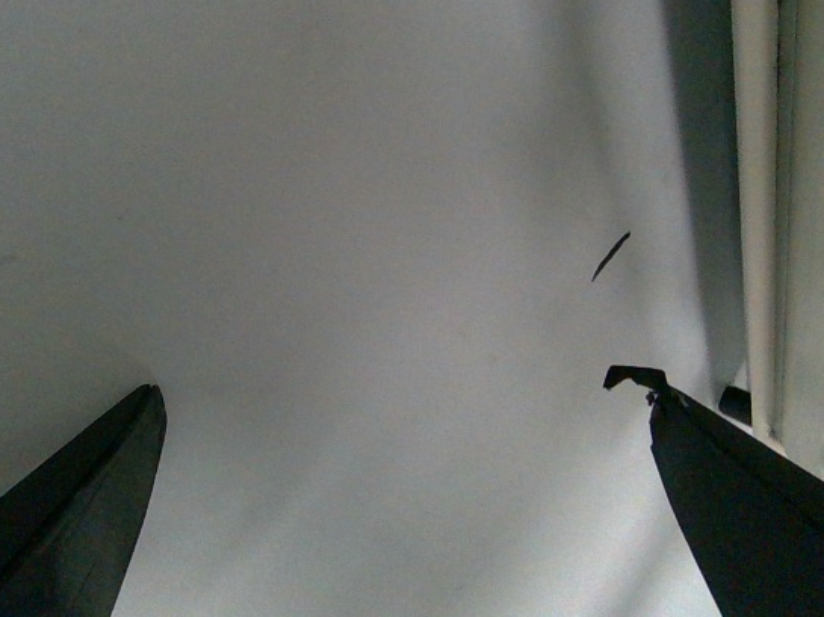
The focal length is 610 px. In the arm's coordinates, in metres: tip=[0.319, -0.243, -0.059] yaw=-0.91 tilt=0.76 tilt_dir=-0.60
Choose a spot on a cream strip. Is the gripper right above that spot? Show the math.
Cream strip: at (756, 120)
Where the gripper would land: (318, 350)
Gap right in the image ~ 0.113 m
Gap up in the image ~ 0.043 m
Image right, in the arm's axes = (cos(yaw), sin(yaw)) = (cos(-0.91), sin(-0.91)) = (0.614, -0.790)
Image up, in the arm's axes = (-sin(yaw), cos(yaw)) = (0.790, 0.614)
Move = gap right * image right + gap up * image up = 0.113 * (0.614, -0.790) + 0.043 * (0.790, 0.614) = (0.103, -0.063) m
New position = tip + move = (0.319, -0.243) + (0.103, -0.063) = (0.422, -0.306) m
Length of the move = sqrt(0.103**2 + (-0.063)**2) = 0.121 m
Lined up (within 0.02 m)? 0.121 >= 0.02, so no
